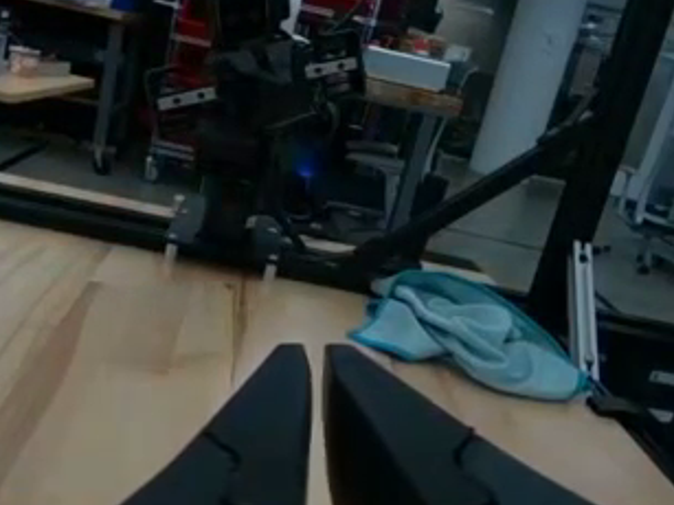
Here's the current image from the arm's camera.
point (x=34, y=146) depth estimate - 3755 mm
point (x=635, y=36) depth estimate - 733 mm
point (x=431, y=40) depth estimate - 3115 mm
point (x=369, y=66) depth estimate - 2367 mm
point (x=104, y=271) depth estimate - 661 mm
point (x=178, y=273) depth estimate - 705 mm
